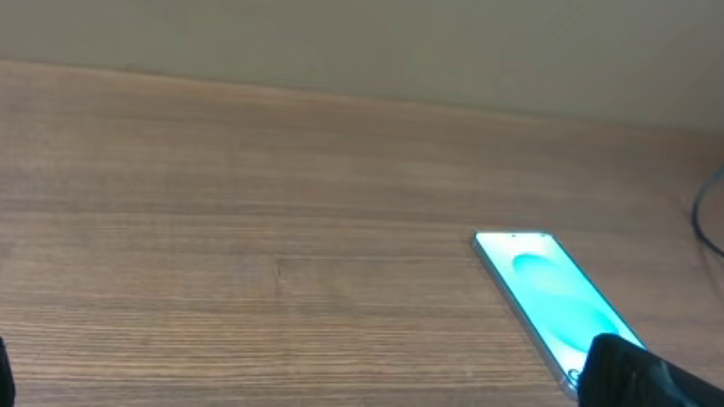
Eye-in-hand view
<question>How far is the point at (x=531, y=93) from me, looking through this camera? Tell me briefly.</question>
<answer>About 71.7 centimeters from the camera.</answer>
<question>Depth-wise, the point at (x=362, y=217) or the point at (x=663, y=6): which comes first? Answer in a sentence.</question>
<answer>The point at (x=362, y=217) is closest.</answer>
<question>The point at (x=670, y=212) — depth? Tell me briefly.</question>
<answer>About 58.5 centimeters from the camera.</answer>
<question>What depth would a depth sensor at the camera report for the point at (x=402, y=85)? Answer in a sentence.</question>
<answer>I'd estimate 67.1 centimeters.</answer>
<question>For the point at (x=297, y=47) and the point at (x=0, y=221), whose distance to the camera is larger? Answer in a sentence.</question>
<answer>I think the point at (x=297, y=47).</answer>
